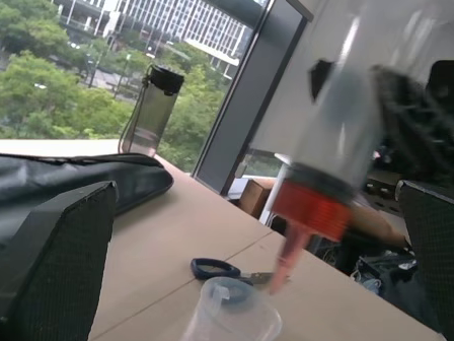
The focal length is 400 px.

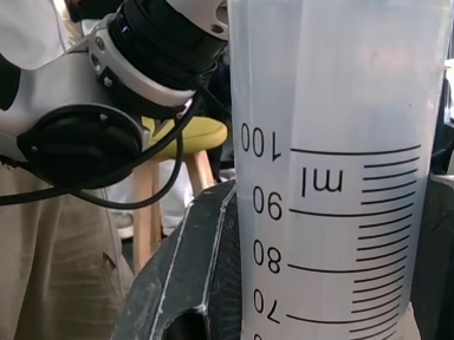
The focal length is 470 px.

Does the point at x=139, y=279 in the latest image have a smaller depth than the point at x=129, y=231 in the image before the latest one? Yes.
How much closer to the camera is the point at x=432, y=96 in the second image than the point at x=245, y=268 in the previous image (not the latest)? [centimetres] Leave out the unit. 50
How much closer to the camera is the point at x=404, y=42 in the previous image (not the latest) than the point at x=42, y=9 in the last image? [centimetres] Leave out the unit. 43
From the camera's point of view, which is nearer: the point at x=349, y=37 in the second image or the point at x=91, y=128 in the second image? point at x=349, y=37 in the second image
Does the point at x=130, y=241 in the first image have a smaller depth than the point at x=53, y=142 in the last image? No.
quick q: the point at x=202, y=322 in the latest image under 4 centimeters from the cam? No.
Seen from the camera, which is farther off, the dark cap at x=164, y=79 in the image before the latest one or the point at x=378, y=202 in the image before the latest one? dark cap at x=164, y=79 in the image before the latest one
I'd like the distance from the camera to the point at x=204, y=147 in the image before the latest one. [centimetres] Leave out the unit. 160
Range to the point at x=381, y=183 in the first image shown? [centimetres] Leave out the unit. 23
